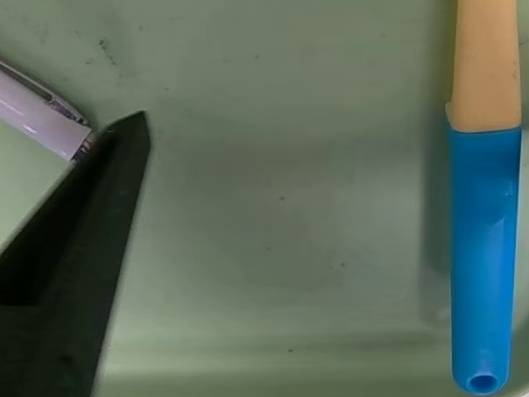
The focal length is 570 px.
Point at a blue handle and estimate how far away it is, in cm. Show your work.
Position in the image: (484, 150)
Endpoints: (451, 262), (514, 261)
Span in pixels = sqrt((514 - 451)**2 + (262 - 261)**2) = 63 px
True span ~ 1.4 cm
Distance from the camera = focal length * true span / span in pixels = 570 * 1.4 / 63 = 12.7 cm
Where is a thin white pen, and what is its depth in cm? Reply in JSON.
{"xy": [25, 104], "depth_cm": 12.6}
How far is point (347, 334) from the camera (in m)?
0.17
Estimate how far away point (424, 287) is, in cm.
15.8
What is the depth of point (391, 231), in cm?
14.9
